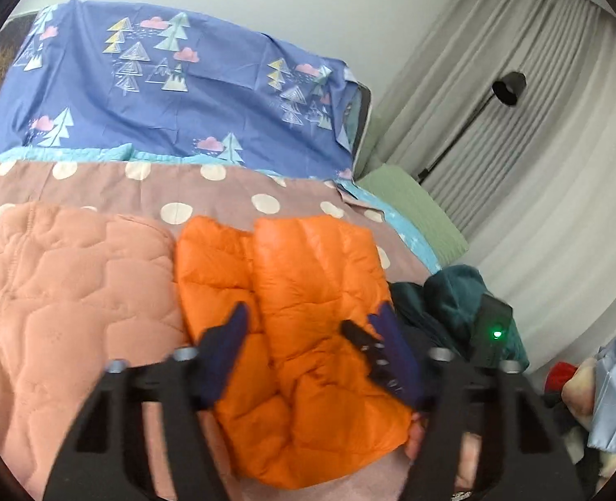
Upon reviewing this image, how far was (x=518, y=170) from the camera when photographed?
0.740m

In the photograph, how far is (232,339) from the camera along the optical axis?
0.095 meters

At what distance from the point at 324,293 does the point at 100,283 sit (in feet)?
0.677

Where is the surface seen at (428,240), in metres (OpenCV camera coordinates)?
(0.439, -0.035, 0.849)

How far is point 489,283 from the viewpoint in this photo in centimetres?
88.3

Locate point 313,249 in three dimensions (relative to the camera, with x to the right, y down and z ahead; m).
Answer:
(0.006, -0.001, 0.284)

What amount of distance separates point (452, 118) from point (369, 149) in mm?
470

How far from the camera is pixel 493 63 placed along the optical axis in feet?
2.308

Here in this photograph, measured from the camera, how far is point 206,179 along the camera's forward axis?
55.2cm

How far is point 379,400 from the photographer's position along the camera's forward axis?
0.189 m

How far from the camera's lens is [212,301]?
0.696 feet

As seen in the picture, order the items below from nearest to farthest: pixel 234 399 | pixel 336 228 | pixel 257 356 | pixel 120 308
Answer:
pixel 120 308
pixel 234 399
pixel 257 356
pixel 336 228

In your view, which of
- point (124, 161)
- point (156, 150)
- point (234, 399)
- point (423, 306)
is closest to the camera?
point (234, 399)

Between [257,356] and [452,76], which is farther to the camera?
[452,76]

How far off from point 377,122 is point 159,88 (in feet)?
3.846

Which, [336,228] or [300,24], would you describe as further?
[300,24]

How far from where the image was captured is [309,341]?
21.3cm

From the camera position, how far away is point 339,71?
83.9cm

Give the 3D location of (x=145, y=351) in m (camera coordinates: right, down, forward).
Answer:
(-0.102, 0.065, 0.126)

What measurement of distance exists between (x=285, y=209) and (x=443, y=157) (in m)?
0.897

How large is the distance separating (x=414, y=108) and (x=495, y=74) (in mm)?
512

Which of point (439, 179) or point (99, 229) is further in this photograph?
point (439, 179)

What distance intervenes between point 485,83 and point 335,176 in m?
0.905
